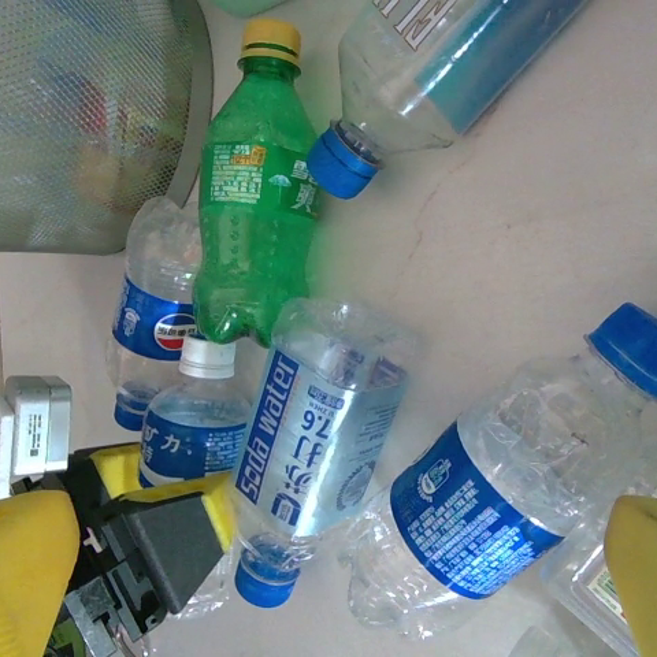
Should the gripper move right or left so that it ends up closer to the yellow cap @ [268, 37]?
Left
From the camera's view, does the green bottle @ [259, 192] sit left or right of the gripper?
Left
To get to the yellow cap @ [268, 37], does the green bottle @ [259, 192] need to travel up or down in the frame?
Up
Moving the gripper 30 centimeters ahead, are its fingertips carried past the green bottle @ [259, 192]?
Yep
